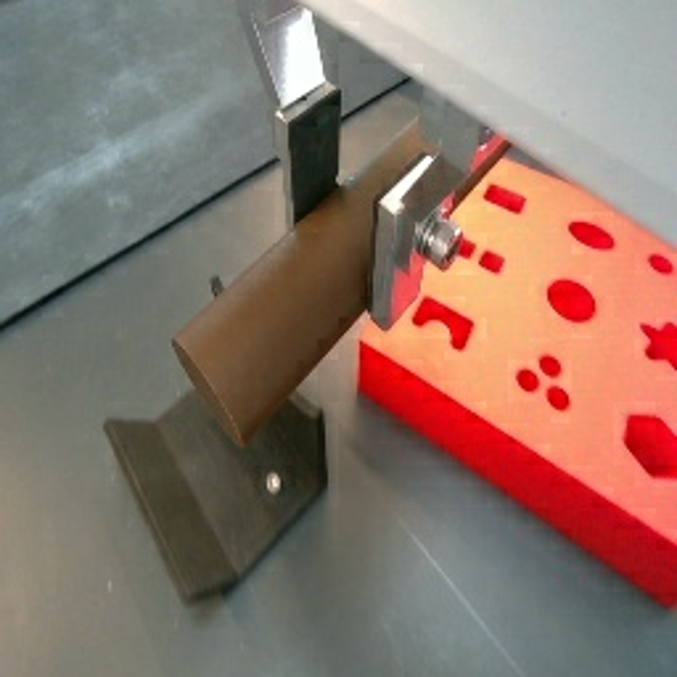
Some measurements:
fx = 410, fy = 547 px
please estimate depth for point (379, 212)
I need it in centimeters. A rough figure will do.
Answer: Roughly 12 centimeters from the viewpoint.
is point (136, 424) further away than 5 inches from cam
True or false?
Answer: true
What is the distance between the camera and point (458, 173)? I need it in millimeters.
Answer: Roughly 119 millimeters from the viewpoint.
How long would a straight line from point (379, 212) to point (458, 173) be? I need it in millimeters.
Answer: Somewhere around 26 millimeters.
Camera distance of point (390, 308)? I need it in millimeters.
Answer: I'd say 134 millimeters.
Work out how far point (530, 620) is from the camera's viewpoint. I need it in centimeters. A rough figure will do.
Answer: I'd say 25 centimeters.
